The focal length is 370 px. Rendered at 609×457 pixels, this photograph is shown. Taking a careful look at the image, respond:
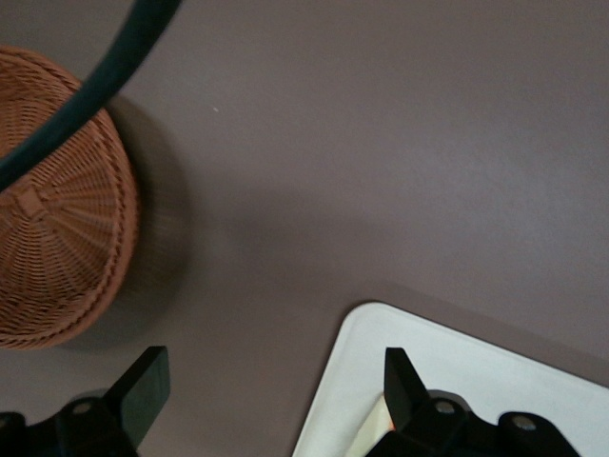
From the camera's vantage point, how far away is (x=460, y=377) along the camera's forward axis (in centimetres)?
34.9

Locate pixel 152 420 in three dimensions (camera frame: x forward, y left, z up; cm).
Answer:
(13.3, 5.6, -6.8)

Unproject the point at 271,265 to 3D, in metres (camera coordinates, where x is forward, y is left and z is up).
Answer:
(0.371, 0.036, -0.032)

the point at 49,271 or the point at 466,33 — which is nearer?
the point at 466,33

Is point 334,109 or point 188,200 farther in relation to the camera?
point 188,200

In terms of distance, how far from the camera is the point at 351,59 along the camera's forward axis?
0.34 meters

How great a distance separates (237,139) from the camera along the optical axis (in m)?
0.36

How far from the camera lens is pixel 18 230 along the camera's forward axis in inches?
15.70

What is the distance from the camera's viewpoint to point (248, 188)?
0.37 m

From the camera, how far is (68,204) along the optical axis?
1.256 ft

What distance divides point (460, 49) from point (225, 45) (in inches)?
8.49

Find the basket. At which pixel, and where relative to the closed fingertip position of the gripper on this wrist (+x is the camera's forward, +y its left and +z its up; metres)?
[57, 238], offset (0.227, 0.254, 0.047)

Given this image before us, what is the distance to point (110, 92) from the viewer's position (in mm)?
197

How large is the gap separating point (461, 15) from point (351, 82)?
0.11 m

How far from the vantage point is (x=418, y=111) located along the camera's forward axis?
0.33 metres

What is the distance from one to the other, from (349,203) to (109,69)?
0.726ft

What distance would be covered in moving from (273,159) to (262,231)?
2.83 inches

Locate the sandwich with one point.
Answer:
(366, 438)
